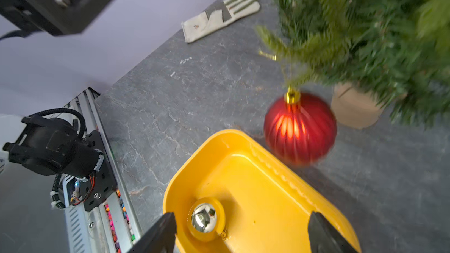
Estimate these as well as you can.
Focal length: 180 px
1. Compute the x-y correction (gripper frame, no approach) needed to point the gripper at the red ornament.
1: 5.6 cm right; 0.9 cm up
2: 5.6 cm left; 0.9 cm up
1
2. how far forward must the claw go to be level with the red ornament
1: 6.3 cm
2: 9.6 cm
3: 14.6 cm
2
